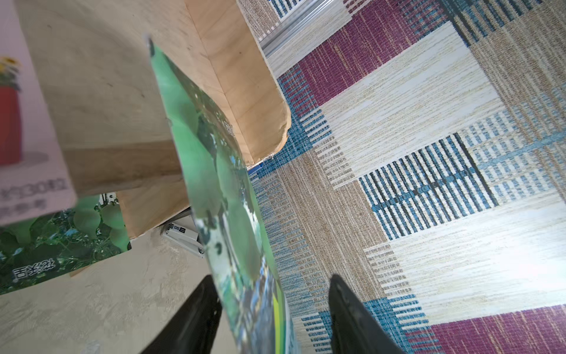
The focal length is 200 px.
Q1. Work out how far the point at x=365, y=265 is from the camera's viewpoint. [cm]
A1. 50.4

Q2. which one is more distant the point at x=294, y=300 or the point at x=428, y=161
A2. point at x=294, y=300

Q3. Say which is more distant from the camera: the point at x=94, y=201 or the point at x=404, y=213.
A3. point at x=404, y=213

Q4. What's the z-distance of the point at x=408, y=314 from the camera in cm?
A4. 47.6

Q5. Give me the depth of the point at x=381, y=65. [cm]
A5. 45.8

